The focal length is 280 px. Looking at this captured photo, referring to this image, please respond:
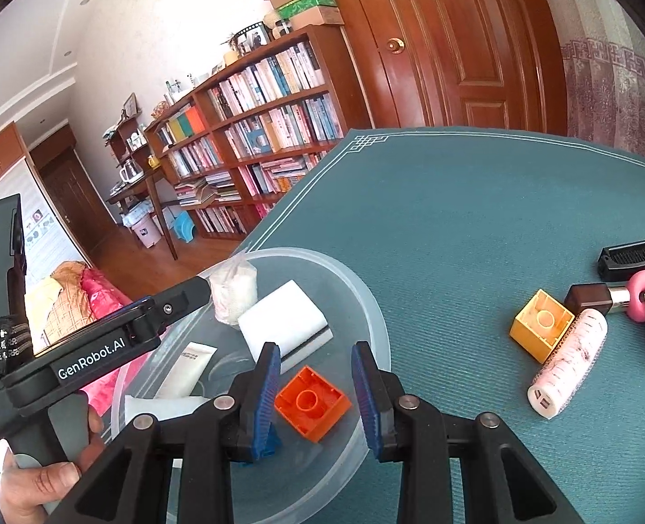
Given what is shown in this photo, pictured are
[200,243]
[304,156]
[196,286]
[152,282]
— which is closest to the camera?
[196,286]

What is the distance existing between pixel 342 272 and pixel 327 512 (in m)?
0.151

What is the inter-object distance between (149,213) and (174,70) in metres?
1.672

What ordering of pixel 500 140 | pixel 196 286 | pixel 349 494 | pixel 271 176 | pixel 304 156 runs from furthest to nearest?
pixel 271 176 → pixel 304 156 → pixel 500 140 → pixel 196 286 → pixel 349 494

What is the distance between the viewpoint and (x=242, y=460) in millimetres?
60

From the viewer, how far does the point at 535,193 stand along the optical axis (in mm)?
230

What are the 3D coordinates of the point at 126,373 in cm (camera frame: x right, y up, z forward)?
(-17.1, -9.5, 18.1)

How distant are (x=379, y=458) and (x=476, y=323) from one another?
0.132 meters

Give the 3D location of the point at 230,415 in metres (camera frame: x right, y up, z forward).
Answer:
(-0.027, -0.045, 0.069)

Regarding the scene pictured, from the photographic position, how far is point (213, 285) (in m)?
0.202

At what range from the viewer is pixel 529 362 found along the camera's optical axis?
12.5 cm

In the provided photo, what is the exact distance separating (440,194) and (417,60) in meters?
0.925

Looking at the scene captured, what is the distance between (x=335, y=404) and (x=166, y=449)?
92 mm

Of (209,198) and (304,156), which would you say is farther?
(209,198)

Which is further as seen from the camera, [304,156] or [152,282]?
[152,282]

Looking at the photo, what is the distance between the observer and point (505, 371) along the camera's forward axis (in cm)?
12.9

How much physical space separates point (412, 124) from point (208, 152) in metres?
1.239

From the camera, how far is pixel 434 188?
29.2 centimetres

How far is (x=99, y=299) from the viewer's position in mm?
985

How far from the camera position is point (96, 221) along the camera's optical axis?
365.0 centimetres

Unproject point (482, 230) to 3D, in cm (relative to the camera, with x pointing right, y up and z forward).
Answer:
(14.5, 3.1, 21.9)

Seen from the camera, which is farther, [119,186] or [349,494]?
[119,186]

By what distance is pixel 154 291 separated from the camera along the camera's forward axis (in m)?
1.835
